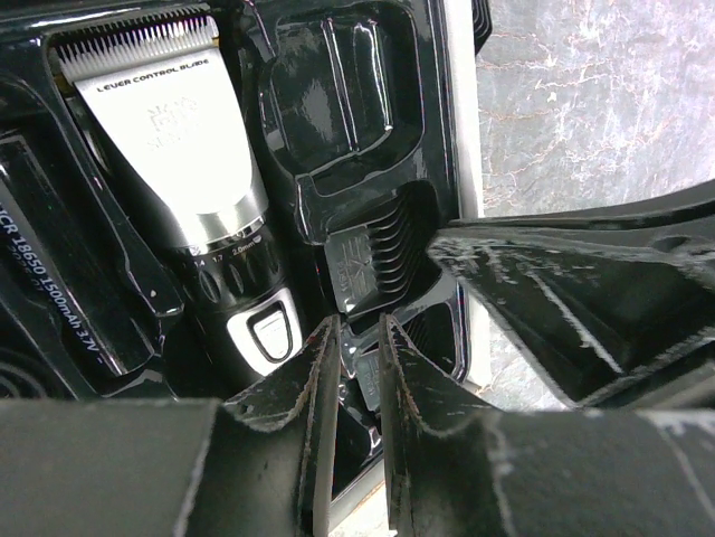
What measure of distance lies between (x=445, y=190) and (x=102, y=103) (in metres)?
0.12

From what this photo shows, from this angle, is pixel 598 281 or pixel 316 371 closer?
pixel 316 371

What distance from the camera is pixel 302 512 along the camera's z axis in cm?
6.9

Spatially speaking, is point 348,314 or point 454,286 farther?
point 454,286

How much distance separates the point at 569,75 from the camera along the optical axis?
1.020 ft

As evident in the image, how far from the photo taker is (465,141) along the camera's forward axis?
0.17 metres

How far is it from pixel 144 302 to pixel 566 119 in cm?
32.2

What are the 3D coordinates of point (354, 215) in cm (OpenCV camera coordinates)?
(-0.3, -1.9, 15.6)

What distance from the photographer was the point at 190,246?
12.4 centimetres

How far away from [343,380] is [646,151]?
17.10 inches

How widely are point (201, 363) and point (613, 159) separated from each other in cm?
40.7

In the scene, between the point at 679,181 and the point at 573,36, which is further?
the point at 679,181

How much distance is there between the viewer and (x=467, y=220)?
18.0 cm

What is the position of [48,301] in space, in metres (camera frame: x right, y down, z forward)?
(-0.076, 0.008, 0.105)

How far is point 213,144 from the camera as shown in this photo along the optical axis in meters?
0.12

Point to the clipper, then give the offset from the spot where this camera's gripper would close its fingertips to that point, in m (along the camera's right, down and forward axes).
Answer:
[169,145], offset (-0.050, -0.052, -0.033)

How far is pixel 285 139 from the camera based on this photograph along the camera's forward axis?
5.63 inches

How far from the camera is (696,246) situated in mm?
118
